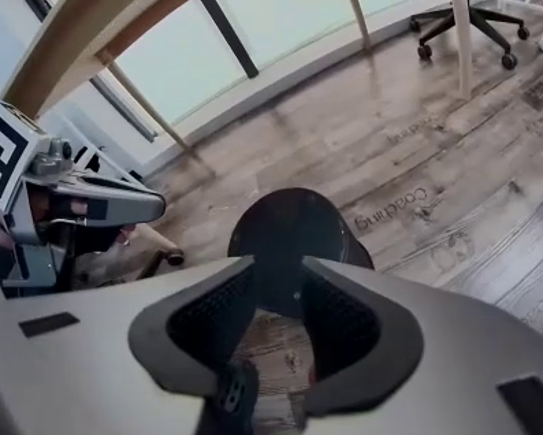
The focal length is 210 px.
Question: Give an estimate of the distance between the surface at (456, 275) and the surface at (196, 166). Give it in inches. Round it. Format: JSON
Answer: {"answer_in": 44}

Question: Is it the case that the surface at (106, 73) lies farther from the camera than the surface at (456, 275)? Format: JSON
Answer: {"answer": true}

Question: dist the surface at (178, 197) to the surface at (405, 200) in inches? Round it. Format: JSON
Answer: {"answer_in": 37}

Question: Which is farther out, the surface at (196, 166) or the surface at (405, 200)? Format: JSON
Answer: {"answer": "surface at (196, 166)"}

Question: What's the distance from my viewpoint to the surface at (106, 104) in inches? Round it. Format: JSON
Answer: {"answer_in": 39}

